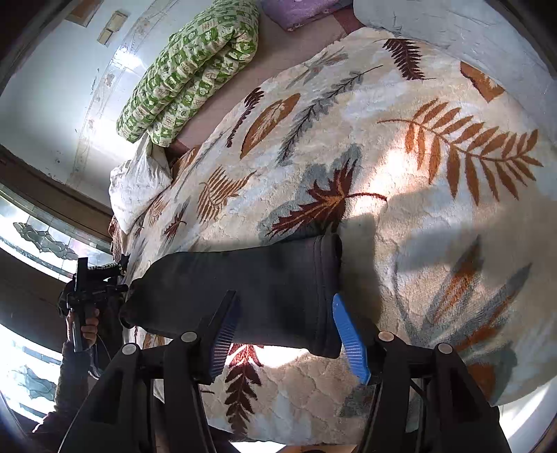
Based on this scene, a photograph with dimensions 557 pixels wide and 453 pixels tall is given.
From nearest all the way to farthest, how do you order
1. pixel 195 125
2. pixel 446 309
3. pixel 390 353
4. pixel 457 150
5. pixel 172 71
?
pixel 390 353 < pixel 446 309 < pixel 457 150 < pixel 172 71 < pixel 195 125

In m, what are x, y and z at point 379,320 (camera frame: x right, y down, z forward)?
(0.068, 0.057, 0.134)

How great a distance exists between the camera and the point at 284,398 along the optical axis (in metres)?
0.158

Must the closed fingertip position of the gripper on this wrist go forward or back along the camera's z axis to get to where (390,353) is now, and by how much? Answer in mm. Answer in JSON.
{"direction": "back", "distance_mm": 65}

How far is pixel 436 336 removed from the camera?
4.01 inches

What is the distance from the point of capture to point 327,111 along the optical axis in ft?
0.881

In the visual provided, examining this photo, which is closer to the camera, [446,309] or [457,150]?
[446,309]

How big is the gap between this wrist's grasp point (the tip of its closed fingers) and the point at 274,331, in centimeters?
6.4

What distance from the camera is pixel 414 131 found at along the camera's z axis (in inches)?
6.63

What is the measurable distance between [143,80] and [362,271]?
0.664 metres

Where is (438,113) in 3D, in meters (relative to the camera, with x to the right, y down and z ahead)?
(0.165, -0.134, 0.154)

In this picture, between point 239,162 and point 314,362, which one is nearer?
point 314,362

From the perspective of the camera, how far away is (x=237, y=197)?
31.7cm

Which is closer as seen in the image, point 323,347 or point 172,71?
point 323,347

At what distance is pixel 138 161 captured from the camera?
0.617 meters

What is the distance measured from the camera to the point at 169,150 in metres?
0.646

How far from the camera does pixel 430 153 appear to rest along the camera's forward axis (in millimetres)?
149

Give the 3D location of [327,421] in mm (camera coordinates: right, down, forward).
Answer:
(37, 153, 130)

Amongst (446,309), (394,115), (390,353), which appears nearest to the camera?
(390,353)

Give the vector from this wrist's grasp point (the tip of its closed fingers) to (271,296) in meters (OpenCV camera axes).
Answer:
(-0.013, 0.015, 0.063)

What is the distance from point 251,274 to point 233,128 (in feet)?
1.407

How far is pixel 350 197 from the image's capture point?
0.195 metres

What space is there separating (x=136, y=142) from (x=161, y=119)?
57.7 centimetres

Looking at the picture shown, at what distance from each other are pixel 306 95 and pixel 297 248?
1.003 ft

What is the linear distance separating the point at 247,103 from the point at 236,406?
0.651 metres

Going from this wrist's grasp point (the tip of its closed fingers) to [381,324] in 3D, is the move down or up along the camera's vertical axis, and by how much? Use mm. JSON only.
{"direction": "down", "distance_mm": 24}

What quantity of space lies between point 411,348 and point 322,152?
0.755 ft
